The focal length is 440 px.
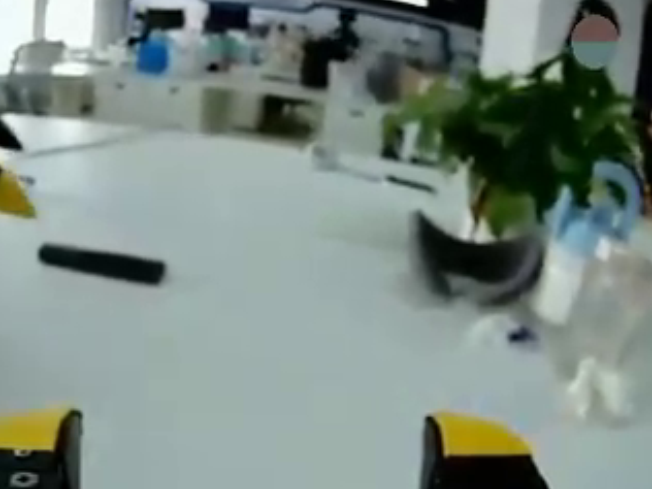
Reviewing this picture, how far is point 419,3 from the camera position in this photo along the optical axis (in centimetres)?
482.4

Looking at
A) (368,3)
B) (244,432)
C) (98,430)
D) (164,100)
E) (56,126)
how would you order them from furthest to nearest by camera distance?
1. (368,3)
2. (164,100)
3. (56,126)
4. (244,432)
5. (98,430)

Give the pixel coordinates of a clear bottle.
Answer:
(599, 320)

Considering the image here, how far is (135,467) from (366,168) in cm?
90.3

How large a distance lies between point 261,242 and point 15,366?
1.162 feet

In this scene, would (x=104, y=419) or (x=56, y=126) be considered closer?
(x=104, y=419)

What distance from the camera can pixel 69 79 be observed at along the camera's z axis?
2504 millimetres

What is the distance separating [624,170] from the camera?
0.413 metres

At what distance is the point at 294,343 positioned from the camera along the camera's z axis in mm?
394

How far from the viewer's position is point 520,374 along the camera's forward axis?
398 mm

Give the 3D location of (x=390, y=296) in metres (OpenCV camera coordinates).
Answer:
(0.077, 0.060, 0.506)

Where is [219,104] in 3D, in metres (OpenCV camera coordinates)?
(-0.800, -1.079, 3.164)

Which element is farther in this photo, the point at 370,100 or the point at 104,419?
the point at 370,100

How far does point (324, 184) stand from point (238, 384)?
58.1cm

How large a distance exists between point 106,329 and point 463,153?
47.0cm

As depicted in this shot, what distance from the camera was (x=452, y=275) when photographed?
0.530 metres

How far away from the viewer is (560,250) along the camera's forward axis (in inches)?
18.29

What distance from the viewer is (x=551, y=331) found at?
46.8 cm
